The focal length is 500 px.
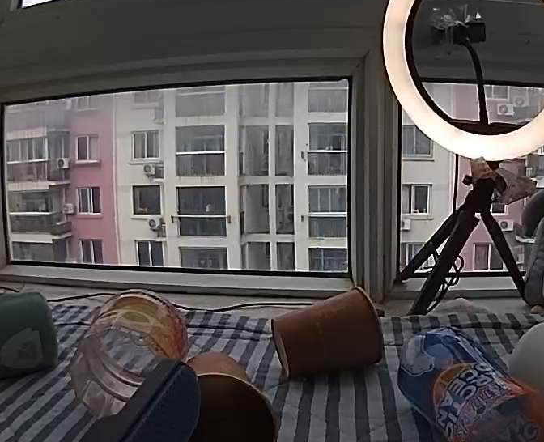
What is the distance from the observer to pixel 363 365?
1.456 feet

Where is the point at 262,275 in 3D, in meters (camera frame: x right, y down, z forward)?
(-0.015, 0.084, 0.771)

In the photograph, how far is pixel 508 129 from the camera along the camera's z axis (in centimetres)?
50.9

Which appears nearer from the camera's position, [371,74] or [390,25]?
[390,25]

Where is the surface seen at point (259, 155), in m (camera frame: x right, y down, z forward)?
(-0.021, -0.099, 0.759)

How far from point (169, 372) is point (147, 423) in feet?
0.05

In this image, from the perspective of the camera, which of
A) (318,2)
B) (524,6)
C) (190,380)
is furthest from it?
(318,2)

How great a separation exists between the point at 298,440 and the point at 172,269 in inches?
20.61

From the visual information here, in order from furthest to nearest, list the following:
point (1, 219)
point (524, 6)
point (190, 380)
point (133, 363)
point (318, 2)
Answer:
point (1, 219)
point (318, 2)
point (524, 6)
point (133, 363)
point (190, 380)

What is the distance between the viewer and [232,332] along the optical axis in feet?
1.79

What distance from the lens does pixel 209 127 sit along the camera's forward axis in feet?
2.52

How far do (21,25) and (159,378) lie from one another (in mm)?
853

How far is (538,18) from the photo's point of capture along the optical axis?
556mm

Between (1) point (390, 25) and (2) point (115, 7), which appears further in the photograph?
(2) point (115, 7)

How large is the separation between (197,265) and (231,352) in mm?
327

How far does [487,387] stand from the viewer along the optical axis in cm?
26.0

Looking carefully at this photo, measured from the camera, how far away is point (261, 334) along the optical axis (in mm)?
543

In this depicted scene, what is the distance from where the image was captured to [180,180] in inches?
31.17

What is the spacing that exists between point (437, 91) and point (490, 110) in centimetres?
7.3

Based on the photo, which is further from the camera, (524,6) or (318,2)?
(318,2)

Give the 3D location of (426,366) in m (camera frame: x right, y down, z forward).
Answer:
(0.102, 0.100, 0.318)

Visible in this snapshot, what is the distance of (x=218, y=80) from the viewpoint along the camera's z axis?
2.385 feet

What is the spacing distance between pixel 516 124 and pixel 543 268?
20.5 centimetres
